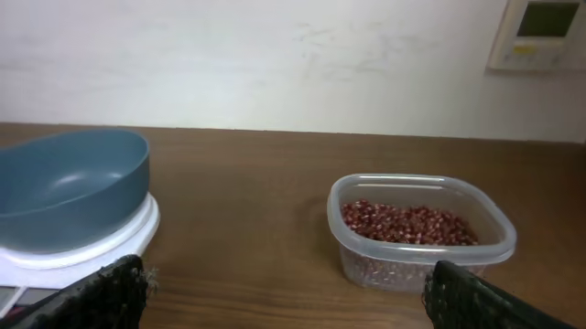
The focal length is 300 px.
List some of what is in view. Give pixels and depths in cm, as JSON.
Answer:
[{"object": "bowl", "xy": [74, 186], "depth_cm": 36.2}, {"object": "tub", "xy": [421, 265], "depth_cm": 24.4}, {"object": "scale", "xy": [120, 239], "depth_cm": 29.9}, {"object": "beans", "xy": [408, 224], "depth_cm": 31.1}]

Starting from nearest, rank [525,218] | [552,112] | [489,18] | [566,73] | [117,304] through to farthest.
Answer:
[117,304]
[525,218]
[489,18]
[566,73]
[552,112]

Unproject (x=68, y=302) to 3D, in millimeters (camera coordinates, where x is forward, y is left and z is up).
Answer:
(64, 48, -30)

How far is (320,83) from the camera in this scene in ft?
1.903

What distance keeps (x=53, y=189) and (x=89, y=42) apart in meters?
0.357

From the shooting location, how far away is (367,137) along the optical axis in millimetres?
613

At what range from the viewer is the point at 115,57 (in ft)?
1.892

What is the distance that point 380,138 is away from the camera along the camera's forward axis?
609mm

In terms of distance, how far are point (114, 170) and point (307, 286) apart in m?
0.275

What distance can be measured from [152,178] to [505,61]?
0.643 meters

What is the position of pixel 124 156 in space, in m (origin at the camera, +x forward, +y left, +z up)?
(0.366, 0.206, 0.009)

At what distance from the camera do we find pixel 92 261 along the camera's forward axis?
0.284 meters

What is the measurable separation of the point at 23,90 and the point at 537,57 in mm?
1012

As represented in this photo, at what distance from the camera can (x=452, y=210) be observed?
32.7cm

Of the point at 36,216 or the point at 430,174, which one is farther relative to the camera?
the point at 430,174

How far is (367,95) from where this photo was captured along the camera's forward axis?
58.6 centimetres

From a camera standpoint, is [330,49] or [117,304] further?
[330,49]

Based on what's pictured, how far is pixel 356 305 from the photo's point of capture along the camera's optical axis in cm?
27.5
